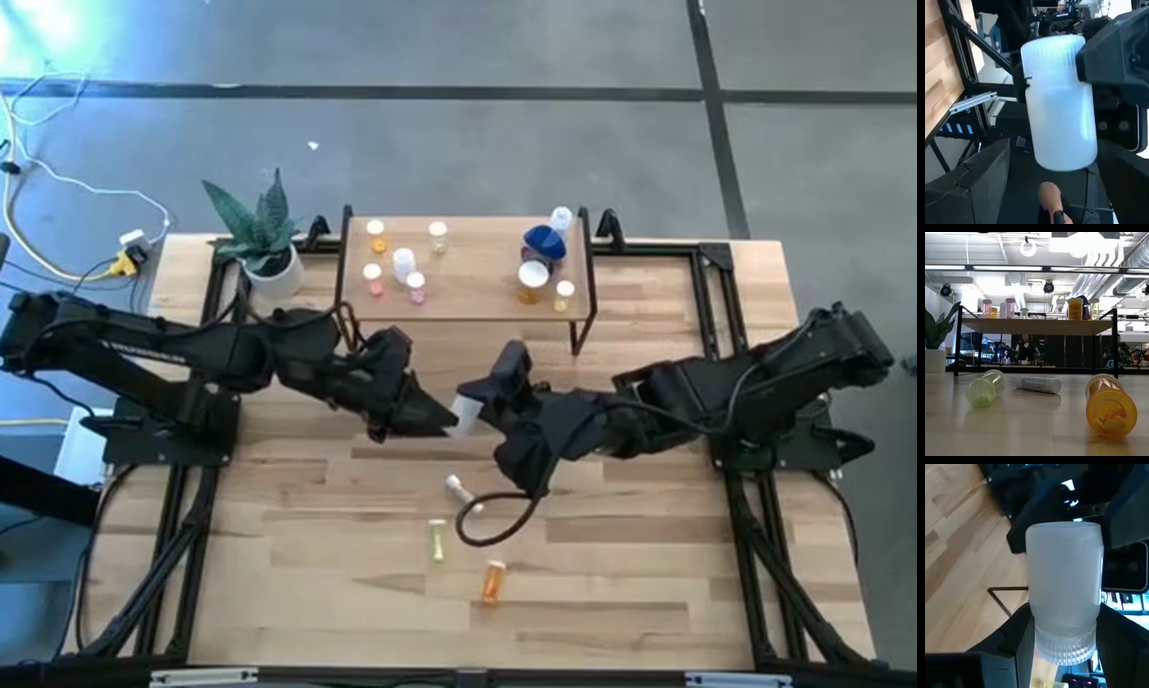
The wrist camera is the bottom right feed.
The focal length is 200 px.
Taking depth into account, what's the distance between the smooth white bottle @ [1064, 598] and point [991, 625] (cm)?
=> roughly 47.0 cm
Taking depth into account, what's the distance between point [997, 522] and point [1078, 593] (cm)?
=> roughly 51.6 cm
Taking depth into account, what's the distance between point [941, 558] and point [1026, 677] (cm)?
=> roughly 39.1 cm
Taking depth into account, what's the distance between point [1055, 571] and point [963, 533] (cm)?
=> roughly 42.5 cm
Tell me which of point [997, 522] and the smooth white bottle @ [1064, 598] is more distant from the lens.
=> point [997, 522]
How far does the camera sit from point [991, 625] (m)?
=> roughly 0.525 m
